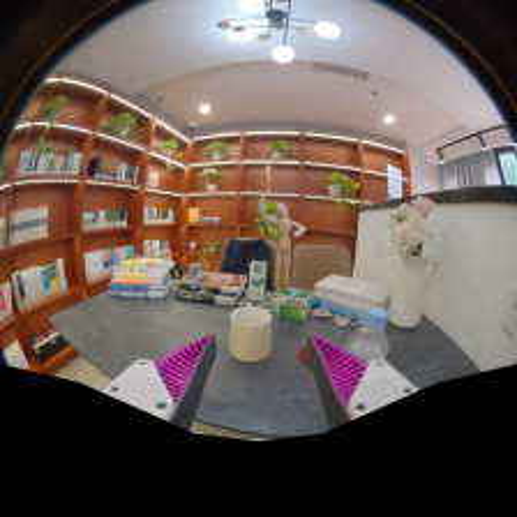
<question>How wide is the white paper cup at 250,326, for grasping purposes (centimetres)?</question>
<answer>7.8</answer>
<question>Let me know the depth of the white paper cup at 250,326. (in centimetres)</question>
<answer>34.0</answer>
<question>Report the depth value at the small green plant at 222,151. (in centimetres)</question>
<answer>237.8</answer>
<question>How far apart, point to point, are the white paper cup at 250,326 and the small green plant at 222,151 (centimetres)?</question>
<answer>259.0</answer>
